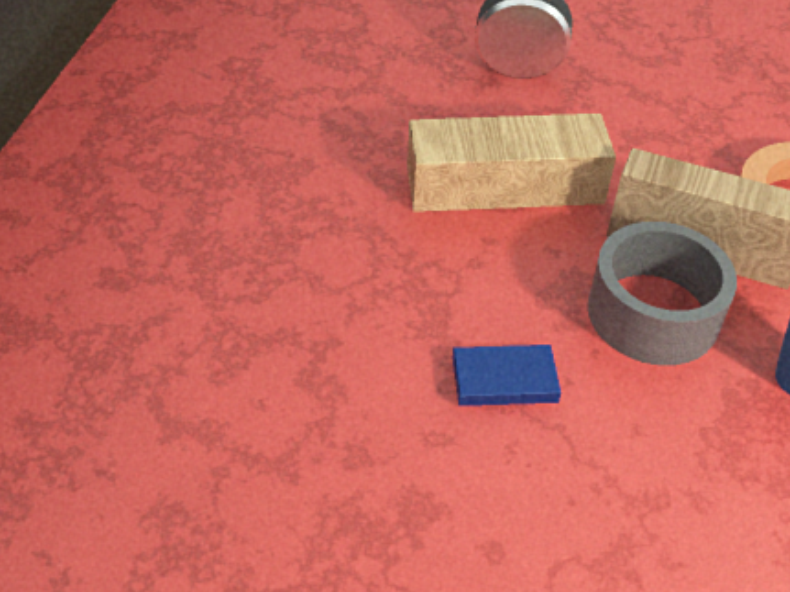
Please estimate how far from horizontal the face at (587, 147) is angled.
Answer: ~1 deg
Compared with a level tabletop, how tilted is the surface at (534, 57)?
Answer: ~90 deg
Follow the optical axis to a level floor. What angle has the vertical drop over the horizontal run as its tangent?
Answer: ~49 deg
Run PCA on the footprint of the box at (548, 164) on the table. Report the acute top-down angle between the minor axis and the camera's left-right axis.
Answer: ~83 deg
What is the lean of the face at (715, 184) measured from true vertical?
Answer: ~90 deg
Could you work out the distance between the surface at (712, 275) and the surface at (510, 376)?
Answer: ~17cm
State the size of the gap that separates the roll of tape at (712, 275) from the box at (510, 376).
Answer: ~4cm
